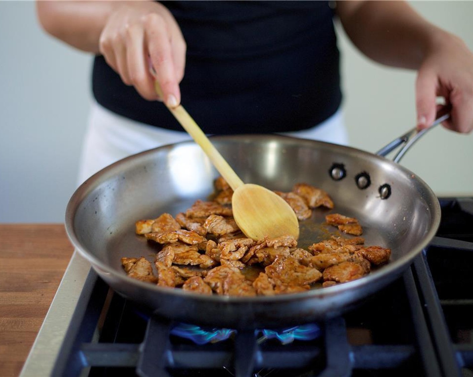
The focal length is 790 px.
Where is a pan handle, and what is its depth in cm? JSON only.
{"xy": [412, 136], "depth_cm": 70.2}
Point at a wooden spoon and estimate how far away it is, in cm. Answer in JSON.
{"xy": [247, 196], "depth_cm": 70.0}
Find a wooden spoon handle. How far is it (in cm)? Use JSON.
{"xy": [205, 144], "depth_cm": 71.0}
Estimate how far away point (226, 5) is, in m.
0.79
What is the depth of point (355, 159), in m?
0.73
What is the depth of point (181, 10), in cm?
79.9
